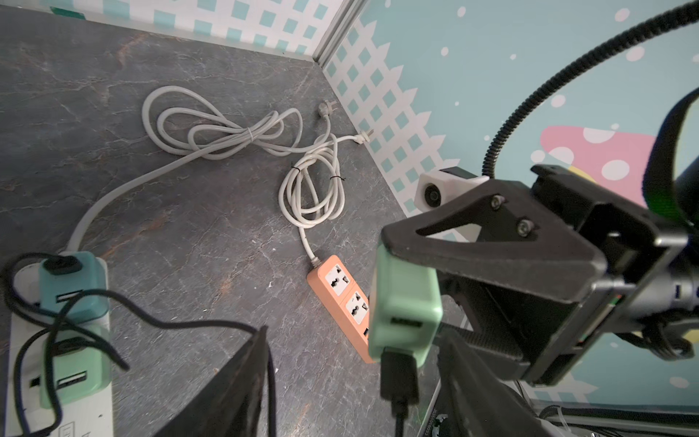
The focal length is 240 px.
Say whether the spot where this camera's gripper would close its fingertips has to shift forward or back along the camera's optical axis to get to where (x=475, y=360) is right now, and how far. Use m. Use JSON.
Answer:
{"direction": "back", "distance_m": 0.018}

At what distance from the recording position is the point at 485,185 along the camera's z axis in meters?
0.139

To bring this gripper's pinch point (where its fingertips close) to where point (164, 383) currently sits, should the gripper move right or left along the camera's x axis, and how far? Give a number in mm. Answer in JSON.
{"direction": "left", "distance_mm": 176}

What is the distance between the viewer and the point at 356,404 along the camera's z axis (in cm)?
33.1

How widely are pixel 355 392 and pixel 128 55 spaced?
0.535 m

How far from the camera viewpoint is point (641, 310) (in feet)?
0.332

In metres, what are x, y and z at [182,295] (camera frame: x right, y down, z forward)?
(-0.183, 0.084, 0.262)

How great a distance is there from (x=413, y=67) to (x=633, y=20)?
34.2 centimetres

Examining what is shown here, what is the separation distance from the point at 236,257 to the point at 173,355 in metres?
0.111

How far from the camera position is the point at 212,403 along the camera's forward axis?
0.065 m

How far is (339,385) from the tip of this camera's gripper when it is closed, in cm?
28.7

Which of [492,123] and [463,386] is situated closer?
[463,386]

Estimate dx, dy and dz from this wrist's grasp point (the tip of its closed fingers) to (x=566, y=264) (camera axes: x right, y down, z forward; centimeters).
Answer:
(8.4, -3.1, 0.0)

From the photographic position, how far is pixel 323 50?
2.155ft

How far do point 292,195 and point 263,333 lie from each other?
0.318 meters

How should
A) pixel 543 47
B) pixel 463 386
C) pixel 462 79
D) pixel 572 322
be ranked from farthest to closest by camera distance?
pixel 462 79 > pixel 543 47 > pixel 572 322 > pixel 463 386

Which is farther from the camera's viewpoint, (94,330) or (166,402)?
(166,402)

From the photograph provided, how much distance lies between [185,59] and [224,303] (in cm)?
36.5

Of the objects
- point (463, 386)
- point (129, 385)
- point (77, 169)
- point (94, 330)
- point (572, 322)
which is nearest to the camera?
point (463, 386)

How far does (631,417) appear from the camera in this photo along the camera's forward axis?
46.6 cm

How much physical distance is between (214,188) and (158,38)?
247 mm

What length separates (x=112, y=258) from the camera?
240 mm

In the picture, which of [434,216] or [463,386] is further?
[434,216]

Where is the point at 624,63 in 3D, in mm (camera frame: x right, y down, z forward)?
(410, -209, 366)

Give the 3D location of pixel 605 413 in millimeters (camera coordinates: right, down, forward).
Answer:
(511, 383, 493)

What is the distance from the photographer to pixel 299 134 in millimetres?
465

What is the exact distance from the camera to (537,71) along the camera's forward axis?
429mm
